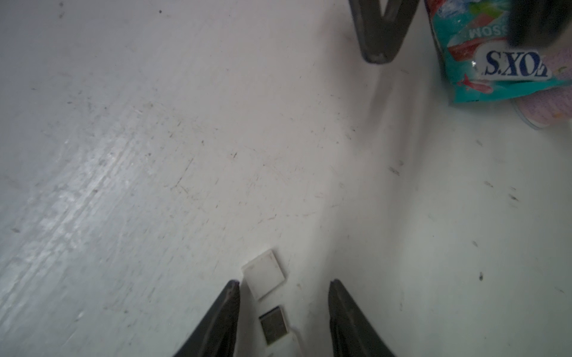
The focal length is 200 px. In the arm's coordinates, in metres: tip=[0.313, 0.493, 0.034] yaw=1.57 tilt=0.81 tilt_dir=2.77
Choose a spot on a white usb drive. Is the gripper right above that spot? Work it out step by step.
White usb drive: at (274, 326)
Where the gripper would land: (277, 286)
Gap right in the image ~ -0.001 m
Gap up in the image ~ -0.018 m
Image right, in the arm's axes = (cos(yaw), sin(yaw)) = (cos(1.57), sin(1.57)) = (0.001, 1.000)
Image up, in the arm's axes = (-sin(yaw), cos(yaw)) = (-1.000, 0.001)
Move = gap right * image right + gap up * image up = -0.001 * (0.001, 1.000) + (-0.018) * (-1.000, 0.001) = (0.018, -0.001) m
Goal = tip + move = (0.313, 0.493) + (0.018, -0.001) = (0.331, 0.492) m
Length of the move = sqrt(0.018**2 + (-0.001)**2) = 0.018 m
Lined up (within 0.02 m)? 0.018 < 0.02, so yes
